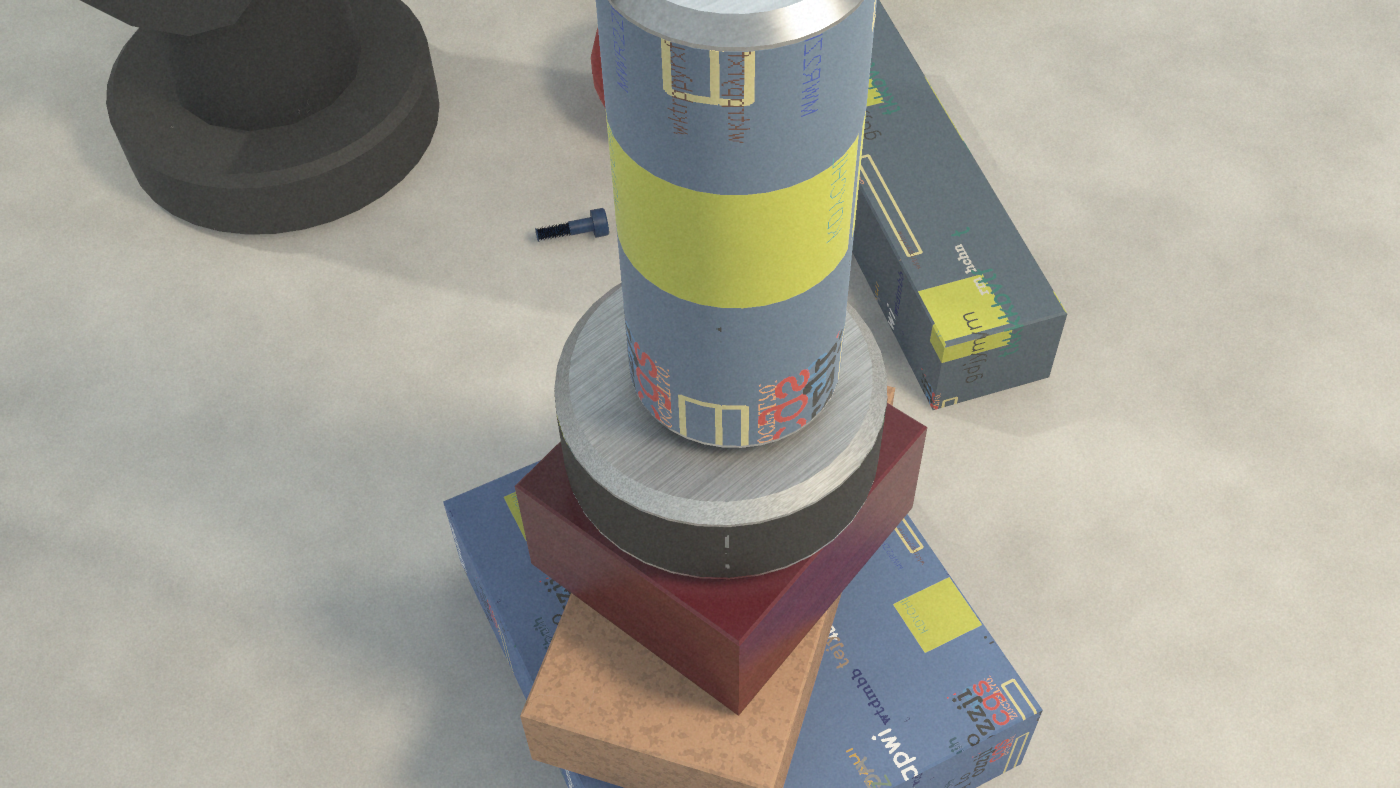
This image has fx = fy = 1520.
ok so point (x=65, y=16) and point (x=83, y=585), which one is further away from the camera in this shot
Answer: Point (x=65, y=16)
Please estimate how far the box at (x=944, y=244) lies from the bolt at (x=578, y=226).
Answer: Approximately 14.9 centimetres
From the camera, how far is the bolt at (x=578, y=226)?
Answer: Approximately 61.1 centimetres
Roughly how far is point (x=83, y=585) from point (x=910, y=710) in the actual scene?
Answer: Approximately 28.9 centimetres
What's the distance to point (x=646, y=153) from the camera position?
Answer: Approximately 29.5 centimetres
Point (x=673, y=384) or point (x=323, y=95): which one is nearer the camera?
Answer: Point (x=673, y=384)
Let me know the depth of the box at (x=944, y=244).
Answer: Approximately 56.0 centimetres
